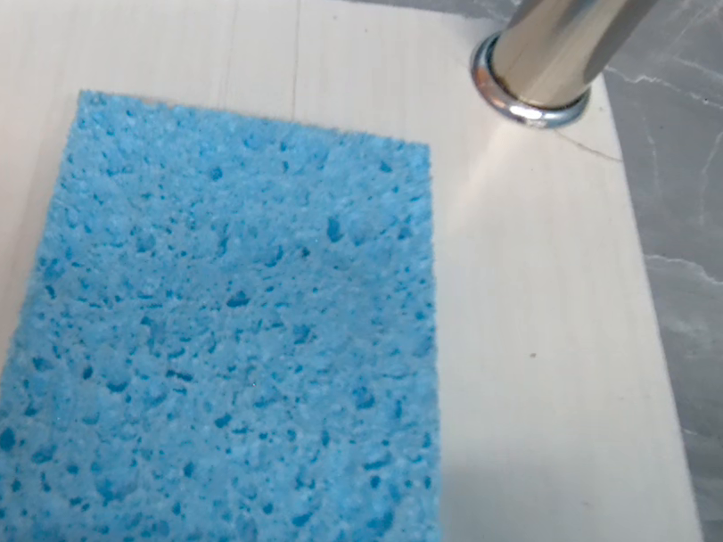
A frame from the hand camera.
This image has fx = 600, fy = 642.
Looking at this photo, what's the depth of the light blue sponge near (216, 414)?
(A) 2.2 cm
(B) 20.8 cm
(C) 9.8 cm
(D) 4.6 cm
C
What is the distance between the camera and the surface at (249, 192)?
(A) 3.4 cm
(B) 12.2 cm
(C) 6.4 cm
B
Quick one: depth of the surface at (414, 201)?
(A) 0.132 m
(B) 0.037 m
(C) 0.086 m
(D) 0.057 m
A
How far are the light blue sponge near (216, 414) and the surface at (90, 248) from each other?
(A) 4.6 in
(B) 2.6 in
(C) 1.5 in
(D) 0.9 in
C
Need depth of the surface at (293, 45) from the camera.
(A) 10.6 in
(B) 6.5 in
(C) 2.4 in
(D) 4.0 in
B
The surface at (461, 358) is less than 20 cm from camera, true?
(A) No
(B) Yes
B
